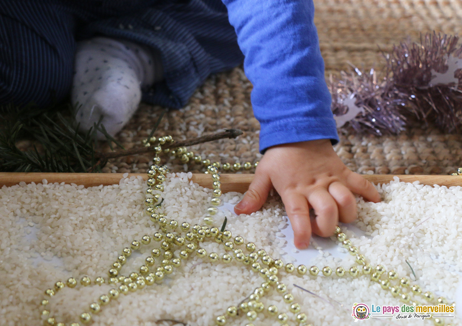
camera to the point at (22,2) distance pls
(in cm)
46.6
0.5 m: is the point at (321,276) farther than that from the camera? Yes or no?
no
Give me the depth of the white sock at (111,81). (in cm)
48.0
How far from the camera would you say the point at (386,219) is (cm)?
37.9
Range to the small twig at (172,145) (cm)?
45.5
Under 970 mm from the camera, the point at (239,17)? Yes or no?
yes
